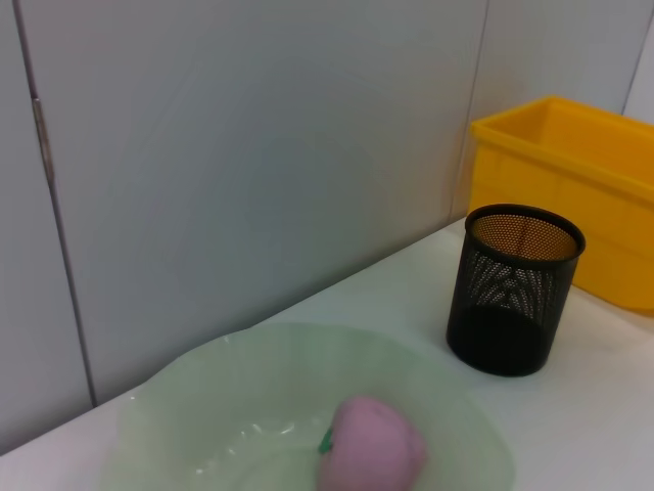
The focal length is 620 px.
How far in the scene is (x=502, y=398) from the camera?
452 millimetres

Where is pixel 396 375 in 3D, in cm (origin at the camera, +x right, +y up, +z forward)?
(5.0, -8.3, 40.6)

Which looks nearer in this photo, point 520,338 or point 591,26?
point 520,338

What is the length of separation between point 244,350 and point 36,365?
0.13 meters

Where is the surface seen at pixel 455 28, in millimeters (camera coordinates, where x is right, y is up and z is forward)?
(115, 189, 538)

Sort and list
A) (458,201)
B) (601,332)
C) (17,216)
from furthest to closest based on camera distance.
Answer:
(458,201), (601,332), (17,216)

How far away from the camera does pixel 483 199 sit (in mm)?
610

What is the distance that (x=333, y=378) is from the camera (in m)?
0.42

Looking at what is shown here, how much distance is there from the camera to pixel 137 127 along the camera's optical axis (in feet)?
1.22

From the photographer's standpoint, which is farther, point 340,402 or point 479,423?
point 340,402

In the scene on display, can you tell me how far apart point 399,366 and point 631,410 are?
177 mm

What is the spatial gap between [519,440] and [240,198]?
25.4 centimetres

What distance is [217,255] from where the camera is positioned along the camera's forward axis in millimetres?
460

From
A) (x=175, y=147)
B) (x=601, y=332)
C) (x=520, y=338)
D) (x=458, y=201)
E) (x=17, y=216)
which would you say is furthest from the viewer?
(x=458, y=201)

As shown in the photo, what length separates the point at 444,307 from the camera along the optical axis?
1.771ft

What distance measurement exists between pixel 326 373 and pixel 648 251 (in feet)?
0.93

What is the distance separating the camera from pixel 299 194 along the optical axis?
0.49 m

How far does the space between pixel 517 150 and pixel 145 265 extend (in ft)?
1.11

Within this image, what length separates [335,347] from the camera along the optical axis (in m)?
0.43

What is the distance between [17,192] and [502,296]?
314mm

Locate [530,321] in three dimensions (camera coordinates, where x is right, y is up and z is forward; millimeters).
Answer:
(150, -52, 446)

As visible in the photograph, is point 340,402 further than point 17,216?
Yes

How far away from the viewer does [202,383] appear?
1.305 ft
